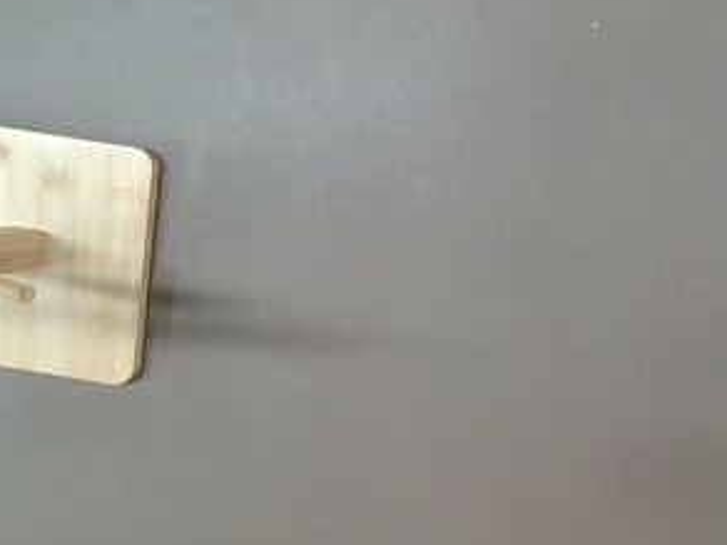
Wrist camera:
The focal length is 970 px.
distance camera the spot at pixel (63, 367)
(Unit: inches) Digits only. Answer: 27.0
What distance is the spot at pixel (680, 284) from the camera at? (Unit: inches) Digits only. Answer: 23.9
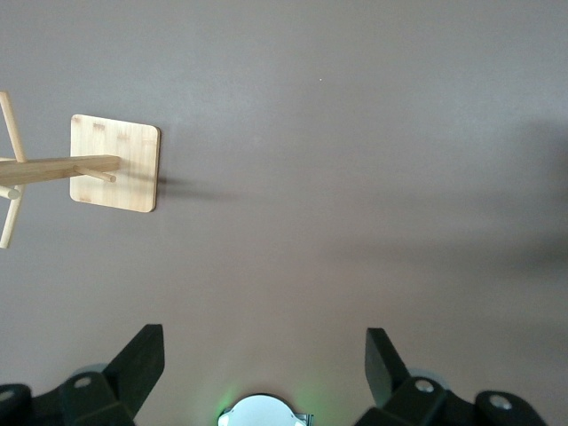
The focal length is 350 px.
distance camera the spot at pixel (300, 138)
(Unit: inches) Digits only. Answer: 24.0
What distance is the spot at pixel (90, 288) from the camera at? (Unit: inches) Digits only. Answer: 27.0
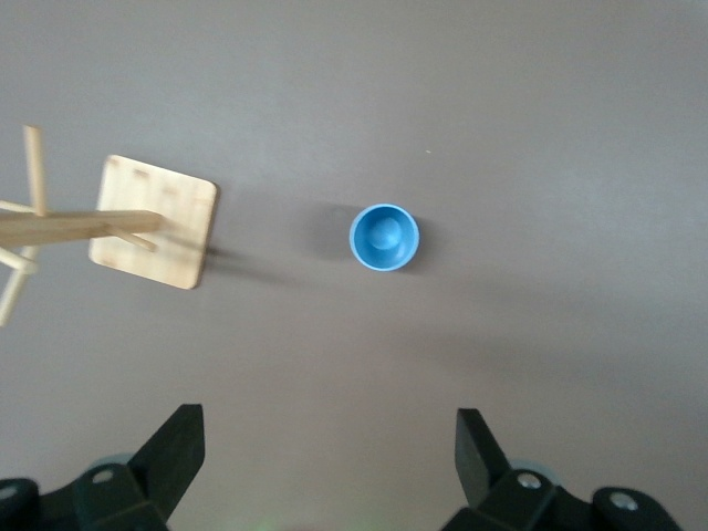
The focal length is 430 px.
distance camera the spot at pixel (402, 325)
(Unit: inches) Digits only. Answer: 24.4
What distance is the spot at pixel (387, 114) from the camera at? (Unit: inches) Digits only. Answer: 22.9
